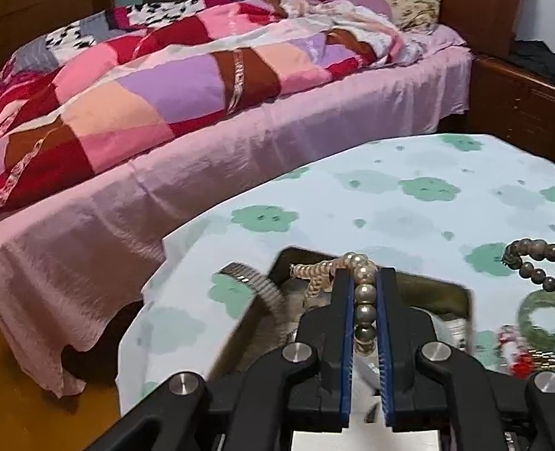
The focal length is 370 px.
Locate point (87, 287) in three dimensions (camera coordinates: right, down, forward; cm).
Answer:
(-43.8, 14.7, 75.0)

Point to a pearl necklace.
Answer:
[364,303]

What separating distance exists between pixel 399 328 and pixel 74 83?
41.81 inches

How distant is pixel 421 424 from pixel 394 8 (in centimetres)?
185.3

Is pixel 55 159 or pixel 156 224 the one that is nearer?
pixel 55 159

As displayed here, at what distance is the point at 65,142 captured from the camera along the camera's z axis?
695mm

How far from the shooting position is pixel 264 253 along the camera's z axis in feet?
1.101

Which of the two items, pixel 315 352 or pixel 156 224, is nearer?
pixel 315 352

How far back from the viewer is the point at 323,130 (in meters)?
1.015

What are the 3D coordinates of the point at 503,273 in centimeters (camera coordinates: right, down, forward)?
(20.8, 5.1, 29.8)

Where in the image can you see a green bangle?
(551, 320)

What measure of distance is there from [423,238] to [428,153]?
15.9 centimetres

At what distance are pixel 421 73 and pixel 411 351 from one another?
1.409 m

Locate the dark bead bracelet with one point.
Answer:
(533, 253)

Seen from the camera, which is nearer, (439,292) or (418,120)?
(439,292)

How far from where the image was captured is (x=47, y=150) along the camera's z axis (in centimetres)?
67.7

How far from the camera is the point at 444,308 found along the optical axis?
0.860 feet

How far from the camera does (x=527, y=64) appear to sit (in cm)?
125.8

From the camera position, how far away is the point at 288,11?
4.800 ft

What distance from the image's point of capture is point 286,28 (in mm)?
1192

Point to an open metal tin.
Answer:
(455,294)
